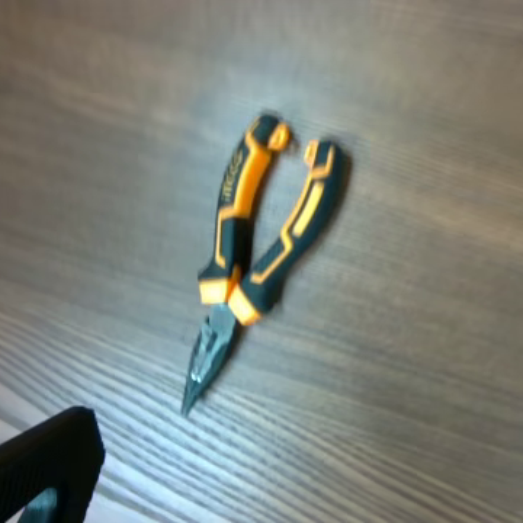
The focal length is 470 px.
Q1. How far away from the fingertips is the pliers at <241, 298>? In centimetres, please.
A1. Distance is 15.3 cm.

